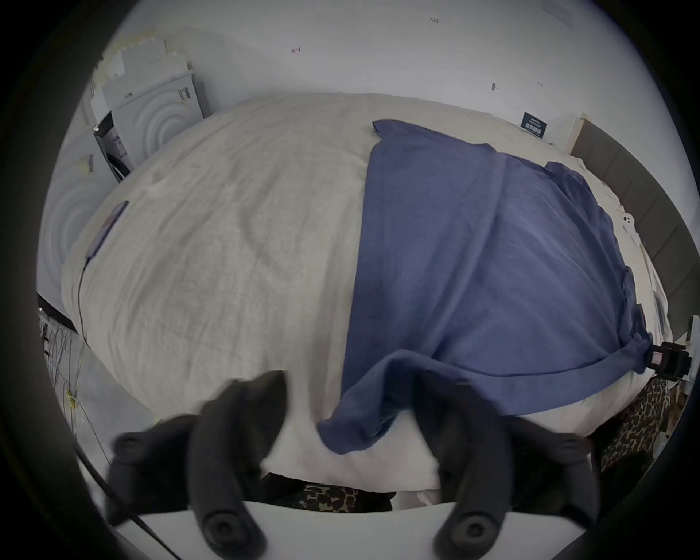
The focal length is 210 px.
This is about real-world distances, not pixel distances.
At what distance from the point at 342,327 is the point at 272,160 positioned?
0.867 feet

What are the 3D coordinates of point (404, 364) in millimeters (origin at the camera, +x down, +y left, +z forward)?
(48, -31, 110)

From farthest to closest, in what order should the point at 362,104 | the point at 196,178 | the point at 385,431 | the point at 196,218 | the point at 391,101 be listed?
the point at 391,101, the point at 362,104, the point at 196,178, the point at 196,218, the point at 385,431

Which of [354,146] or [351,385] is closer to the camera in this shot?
[351,385]

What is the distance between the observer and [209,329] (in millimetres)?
136

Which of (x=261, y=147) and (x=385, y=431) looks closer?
(x=385, y=431)

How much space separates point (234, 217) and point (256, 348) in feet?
0.485

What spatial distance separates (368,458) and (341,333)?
0.088m

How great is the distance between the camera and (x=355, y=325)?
0.140 m

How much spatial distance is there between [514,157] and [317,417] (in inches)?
22.81

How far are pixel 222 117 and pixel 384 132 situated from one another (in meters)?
0.705

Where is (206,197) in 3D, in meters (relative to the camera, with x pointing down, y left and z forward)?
(-0.115, 0.197, 0.224)

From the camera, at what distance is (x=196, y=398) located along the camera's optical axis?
10.8cm

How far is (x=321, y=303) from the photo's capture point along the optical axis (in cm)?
14.9

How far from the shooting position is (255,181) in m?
0.233

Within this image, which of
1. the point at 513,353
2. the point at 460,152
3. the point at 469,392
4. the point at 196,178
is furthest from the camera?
the point at 460,152

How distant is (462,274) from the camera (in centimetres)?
16.1

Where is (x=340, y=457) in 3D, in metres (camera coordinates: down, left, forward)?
(0.111, 0.006, 0.099)

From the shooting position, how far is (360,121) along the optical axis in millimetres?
347

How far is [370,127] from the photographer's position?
32.6cm

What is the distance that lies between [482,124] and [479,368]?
764 mm

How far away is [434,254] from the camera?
170 millimetres

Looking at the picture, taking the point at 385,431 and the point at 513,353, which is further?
the point at 513,353
